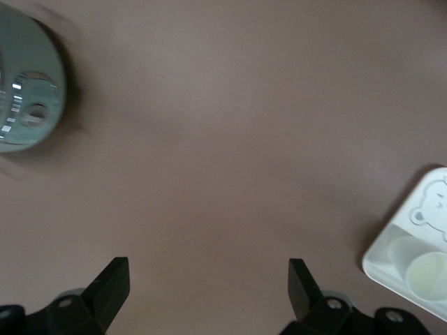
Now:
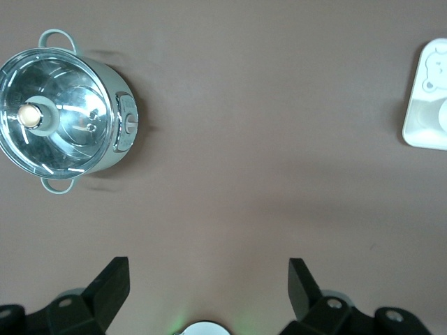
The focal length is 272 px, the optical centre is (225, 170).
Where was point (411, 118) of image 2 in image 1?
[381, 246]
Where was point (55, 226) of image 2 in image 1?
out of view
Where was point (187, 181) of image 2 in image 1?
[98, 203]
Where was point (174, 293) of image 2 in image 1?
hidden
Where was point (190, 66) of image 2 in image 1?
[146, 73]
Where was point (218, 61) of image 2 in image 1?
[182, 82]
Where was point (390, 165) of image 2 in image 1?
[335, 286]
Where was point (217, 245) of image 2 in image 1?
hidden
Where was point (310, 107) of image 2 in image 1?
[268, 181]
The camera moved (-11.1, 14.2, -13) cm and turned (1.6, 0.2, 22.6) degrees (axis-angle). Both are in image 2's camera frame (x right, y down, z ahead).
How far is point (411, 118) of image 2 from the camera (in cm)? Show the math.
Match in image 1: (381, 246)
Lens distortion: small
Without the rotation = (381, 246) rotated by (-1.6, -0.2, -22.6) degrees = (399, 188)
Parallax in y = 188 - 118 = 70 px
Pixels from centre = 188 - 170 = 18 px
Depth = (focal length · move down - pixels from centre · move ahead) / parallax = (272 · 14.2 - 18 · (-13)) / 70 = (3862.4 - (-234)) / 70 = 4096.4 / 70 = 58.5 cm
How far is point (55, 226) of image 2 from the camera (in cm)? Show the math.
Match in image 1: out of view, so can't triangulate
Depth ≈ 69.4 cm
